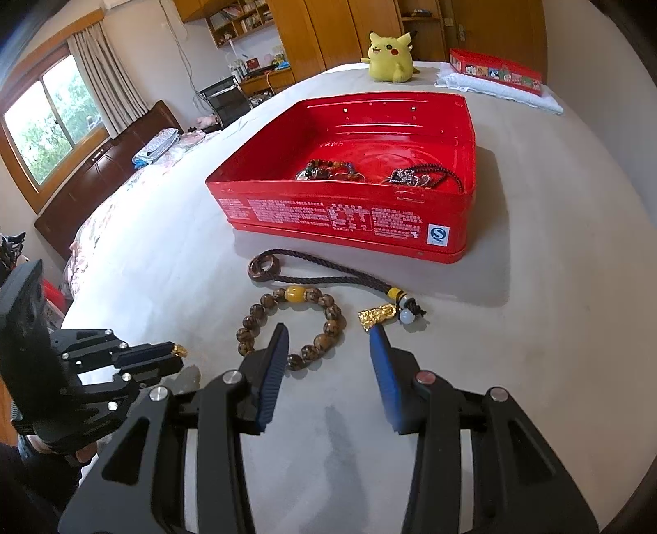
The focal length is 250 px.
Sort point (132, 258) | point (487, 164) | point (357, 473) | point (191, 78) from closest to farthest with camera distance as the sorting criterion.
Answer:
point (357, 473) < point (487, 164) < point (132, 258) < point (191, 78)

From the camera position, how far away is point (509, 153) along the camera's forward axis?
24.6cm

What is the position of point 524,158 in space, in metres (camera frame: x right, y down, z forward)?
(0.259, -0.148, 0.235)

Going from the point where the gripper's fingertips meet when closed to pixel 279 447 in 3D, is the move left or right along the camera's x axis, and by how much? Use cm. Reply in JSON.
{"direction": "left", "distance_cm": 3.3}

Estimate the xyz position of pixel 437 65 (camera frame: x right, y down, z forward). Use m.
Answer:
(0.417, -0.787, 0.664)

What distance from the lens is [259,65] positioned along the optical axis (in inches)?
91.81

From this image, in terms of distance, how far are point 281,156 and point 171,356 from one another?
28.2 cm

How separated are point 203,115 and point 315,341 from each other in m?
3.183

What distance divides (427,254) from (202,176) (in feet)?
1.363

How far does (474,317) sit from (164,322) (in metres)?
0.274

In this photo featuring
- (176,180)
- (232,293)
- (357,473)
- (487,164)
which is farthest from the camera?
(176,180)

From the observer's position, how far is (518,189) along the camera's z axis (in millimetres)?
206

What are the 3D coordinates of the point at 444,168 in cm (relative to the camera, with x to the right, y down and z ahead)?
(12.6, -11.2, 24.3)

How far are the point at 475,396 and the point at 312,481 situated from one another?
110mm

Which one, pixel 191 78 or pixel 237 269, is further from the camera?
pixel 191 78

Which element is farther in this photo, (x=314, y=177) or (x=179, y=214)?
(x=179, y=214)

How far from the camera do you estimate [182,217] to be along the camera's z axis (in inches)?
12.92

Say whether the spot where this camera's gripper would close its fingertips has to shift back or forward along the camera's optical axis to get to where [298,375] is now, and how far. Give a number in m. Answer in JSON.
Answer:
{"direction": "forward", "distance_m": 0.027}

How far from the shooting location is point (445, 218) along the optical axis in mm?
148

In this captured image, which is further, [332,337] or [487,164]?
[487,164]

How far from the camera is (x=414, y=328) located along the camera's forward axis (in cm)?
15.7

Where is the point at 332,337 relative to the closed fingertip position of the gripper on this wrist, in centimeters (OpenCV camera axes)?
(0.1, 0.8, 3.4)

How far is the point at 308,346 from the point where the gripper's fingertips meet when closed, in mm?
35

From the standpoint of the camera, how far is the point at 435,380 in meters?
0.074

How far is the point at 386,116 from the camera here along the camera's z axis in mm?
304

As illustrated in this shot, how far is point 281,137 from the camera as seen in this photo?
12.30 inches

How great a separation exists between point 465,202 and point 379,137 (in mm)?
240
